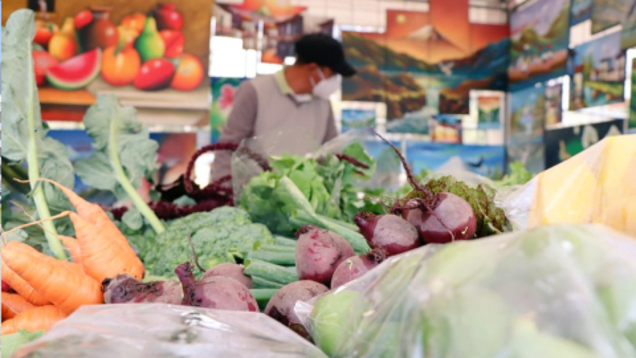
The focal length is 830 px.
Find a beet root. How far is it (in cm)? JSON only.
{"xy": [215, 292], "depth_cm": 96.2}
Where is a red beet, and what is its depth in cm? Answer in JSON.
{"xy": [435, 211], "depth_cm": 101.3}
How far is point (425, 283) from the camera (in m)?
0.829
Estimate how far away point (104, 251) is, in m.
1.255
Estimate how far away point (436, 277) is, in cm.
82.7
